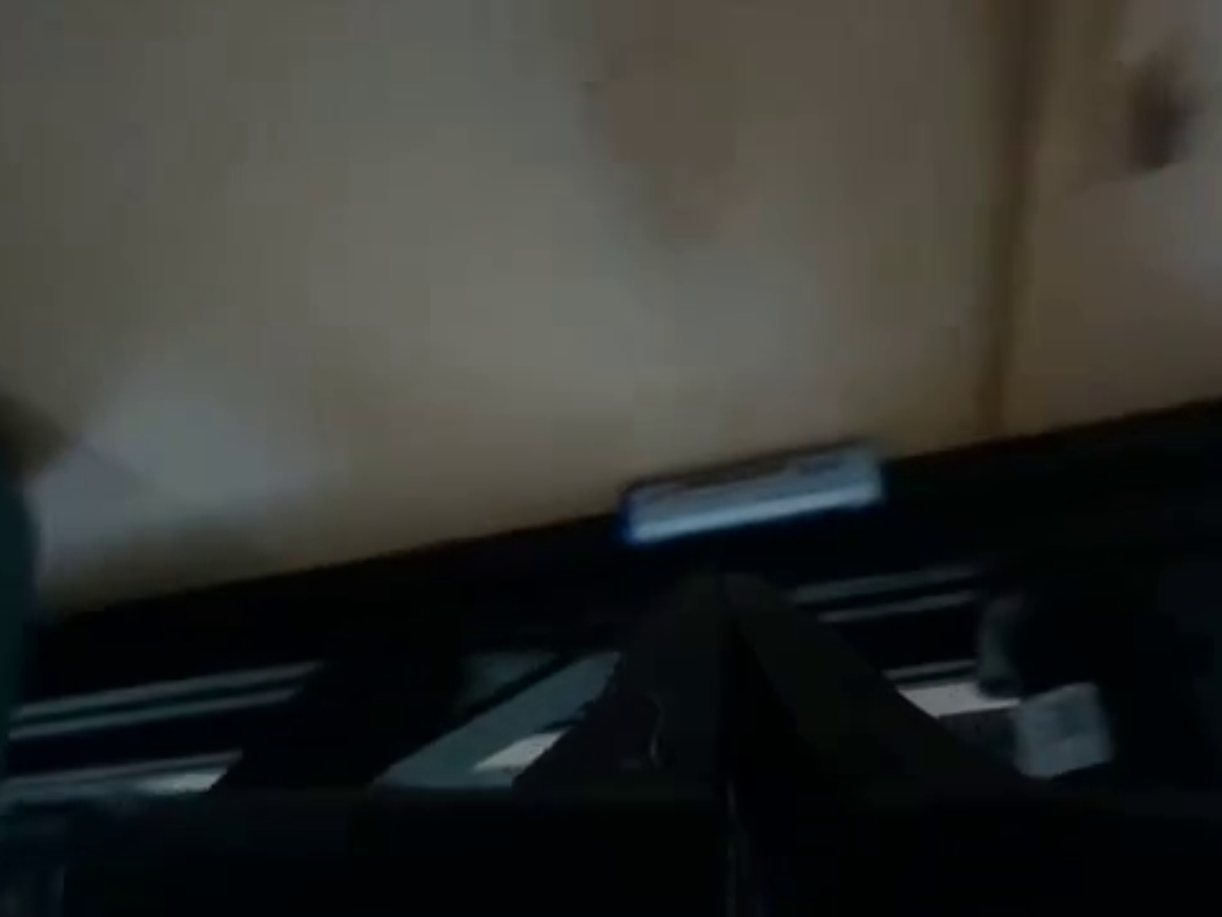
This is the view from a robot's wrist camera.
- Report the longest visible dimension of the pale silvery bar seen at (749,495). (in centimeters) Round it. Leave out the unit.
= 4
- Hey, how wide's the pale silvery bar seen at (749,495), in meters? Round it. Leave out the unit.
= 0.01
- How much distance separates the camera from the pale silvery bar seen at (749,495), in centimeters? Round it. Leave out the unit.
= 13
